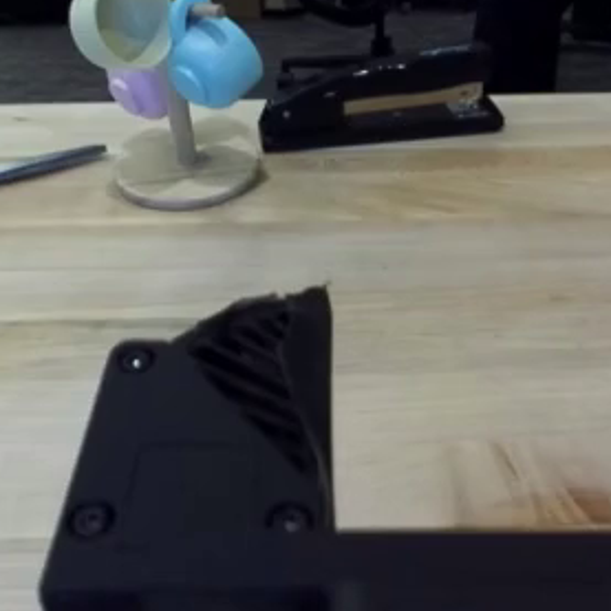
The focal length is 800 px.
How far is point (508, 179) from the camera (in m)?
0.553
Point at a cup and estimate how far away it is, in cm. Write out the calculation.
Location: (215, 62)
Opposite edges: (170, 11), (239, 97)
Apparent size = √((239 - 170)² + (97 - 11)²) = 110 px
Actual size ≈ 6.3 cm
Distance = focal length × actual size / apparent size = 800 × 6.3 / 110 = 45.8 cm
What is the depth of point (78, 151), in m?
0.576
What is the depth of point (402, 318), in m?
0.439
